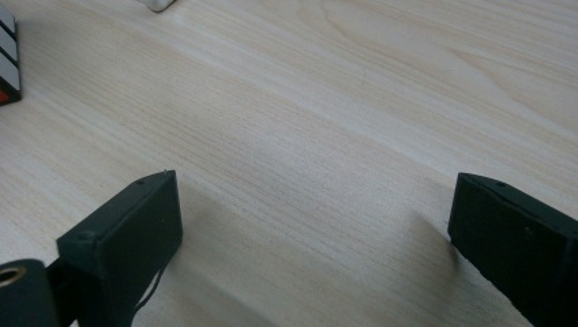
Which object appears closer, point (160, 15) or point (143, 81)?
point (143, 81)

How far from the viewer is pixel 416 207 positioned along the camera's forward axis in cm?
10.5

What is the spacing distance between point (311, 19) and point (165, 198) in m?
0.121

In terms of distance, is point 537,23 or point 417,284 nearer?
point 417,284

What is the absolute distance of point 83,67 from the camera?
0.132 m

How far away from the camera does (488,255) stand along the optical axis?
71mm

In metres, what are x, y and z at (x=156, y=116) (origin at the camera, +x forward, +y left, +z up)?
(0.121, 0.054, 0.019)

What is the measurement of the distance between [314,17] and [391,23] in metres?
0.041

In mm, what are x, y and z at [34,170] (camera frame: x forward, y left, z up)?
(108, 93, -3)

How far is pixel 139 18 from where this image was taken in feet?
0.490

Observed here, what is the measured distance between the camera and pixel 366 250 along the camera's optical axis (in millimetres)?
98

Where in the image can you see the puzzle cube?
(7, 61)

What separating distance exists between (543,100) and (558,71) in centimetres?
2.3

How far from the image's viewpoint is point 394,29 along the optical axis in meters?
0.151

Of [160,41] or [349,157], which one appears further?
[160,41]

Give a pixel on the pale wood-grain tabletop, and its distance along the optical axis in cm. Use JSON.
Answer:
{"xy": [341, 101], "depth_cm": 12.7}

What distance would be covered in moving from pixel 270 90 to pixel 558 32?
0.511 feet

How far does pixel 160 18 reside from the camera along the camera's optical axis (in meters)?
0.150

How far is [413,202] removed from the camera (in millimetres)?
106
